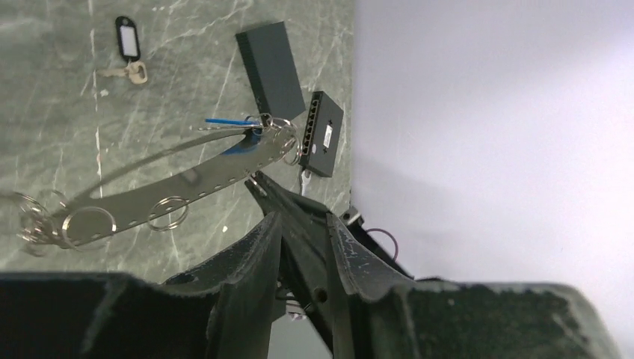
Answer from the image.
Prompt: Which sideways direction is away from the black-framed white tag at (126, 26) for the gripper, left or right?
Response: right

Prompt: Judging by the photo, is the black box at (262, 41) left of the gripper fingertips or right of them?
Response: left

